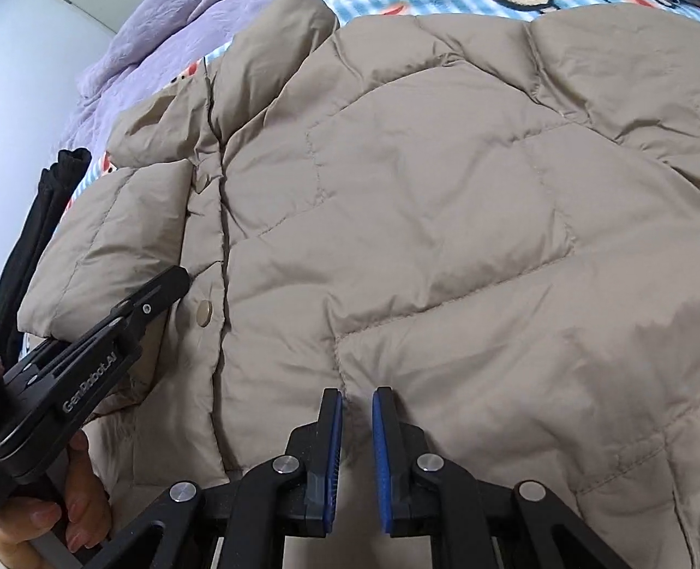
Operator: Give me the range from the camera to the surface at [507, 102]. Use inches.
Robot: 4.7 in
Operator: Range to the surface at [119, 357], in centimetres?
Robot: 11.3 cm
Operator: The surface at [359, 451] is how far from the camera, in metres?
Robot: 0.104 m
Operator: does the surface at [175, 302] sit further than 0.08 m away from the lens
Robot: yes
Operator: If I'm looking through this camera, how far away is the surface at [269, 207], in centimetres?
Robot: 16.9 cm
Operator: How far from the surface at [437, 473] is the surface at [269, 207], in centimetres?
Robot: 14.6 cm
